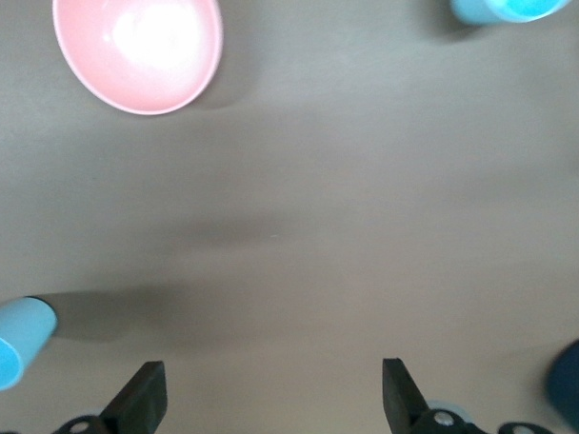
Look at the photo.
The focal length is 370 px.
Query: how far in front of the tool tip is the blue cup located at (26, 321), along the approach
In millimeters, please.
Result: Something like 243 millimetres.
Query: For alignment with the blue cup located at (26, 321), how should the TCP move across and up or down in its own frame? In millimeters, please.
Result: The gripper should go 295 millimetres left and 71 millimetres down.
